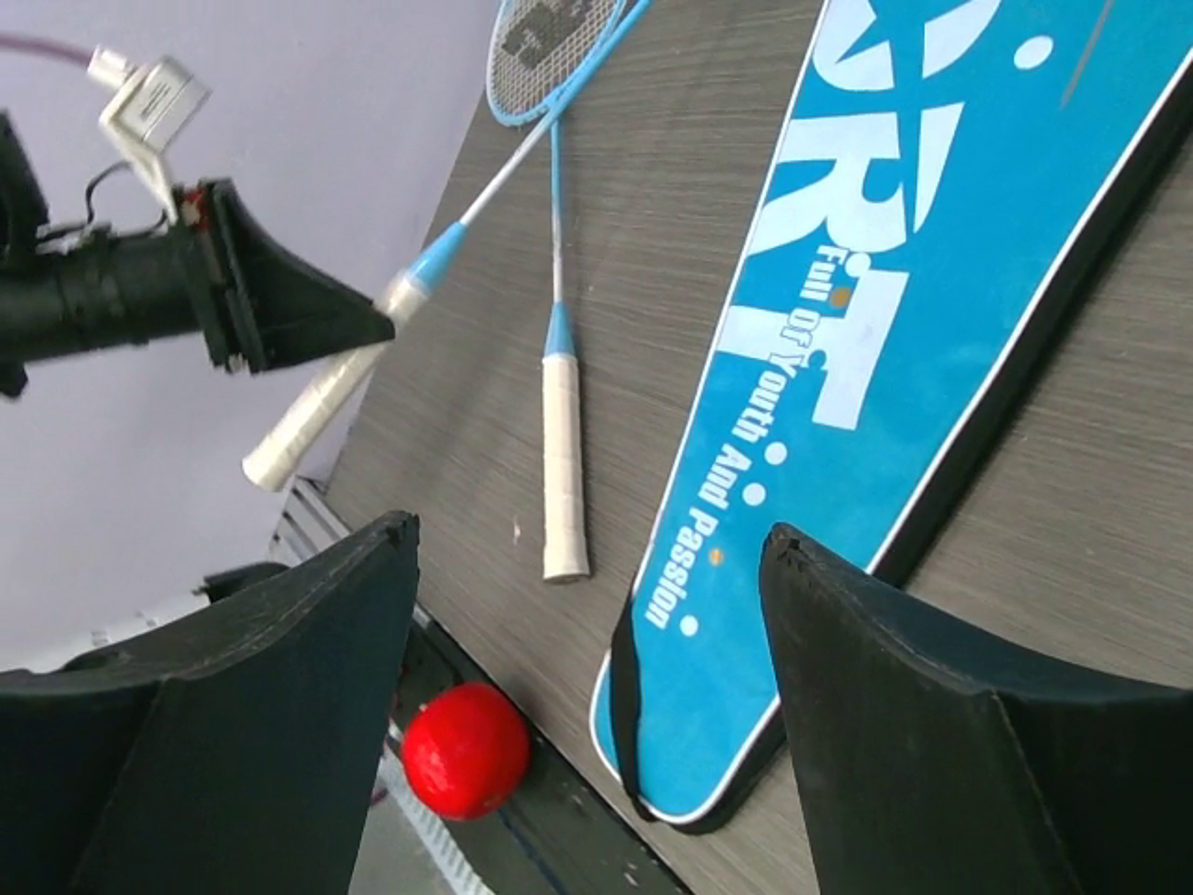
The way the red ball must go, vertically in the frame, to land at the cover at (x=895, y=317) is up.
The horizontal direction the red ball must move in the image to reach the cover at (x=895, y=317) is right.
